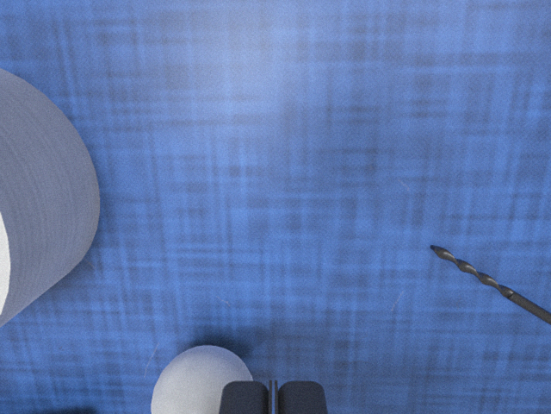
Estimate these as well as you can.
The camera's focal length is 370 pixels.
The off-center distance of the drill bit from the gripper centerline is 8.4cm to the right.
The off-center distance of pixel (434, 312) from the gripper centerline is 6.6cm to the right.
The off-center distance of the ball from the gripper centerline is 2.7cm to the left.
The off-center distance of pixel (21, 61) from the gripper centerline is 8.8cm to the left.
